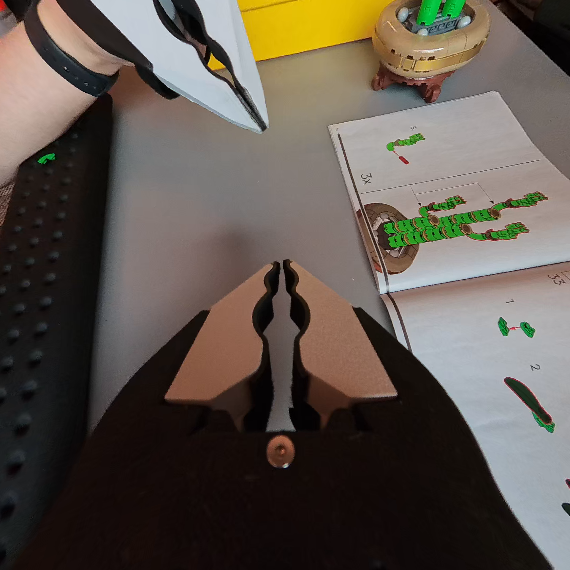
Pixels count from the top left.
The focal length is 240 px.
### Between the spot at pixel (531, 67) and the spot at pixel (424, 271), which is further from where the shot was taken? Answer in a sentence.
In this photo, of the spot at pixel (424, 271) and the spot at pixel (531, 67), the more distant one is the spot at pixel (531, 67).

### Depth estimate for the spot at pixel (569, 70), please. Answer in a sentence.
The camera sees the spot at pixel (569, 70) at a depth of 0.259 m.

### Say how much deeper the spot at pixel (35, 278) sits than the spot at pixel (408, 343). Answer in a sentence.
The offset in depth of the spot at pixel (35, 278) relative to the spot at pixel (408, 343) is 0.030 m.

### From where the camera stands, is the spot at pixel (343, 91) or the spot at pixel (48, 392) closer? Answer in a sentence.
Of the spot at pixel (48, 392) and the spot at pixel (343, 91), the one nearer the lens is the spot at pixel (48, 392).

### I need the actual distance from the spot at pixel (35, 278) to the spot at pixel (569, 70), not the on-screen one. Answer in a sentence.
distance from the spot at pixel (35, 278) to the spot at pixel (569, 70) is roughly 0.569 m

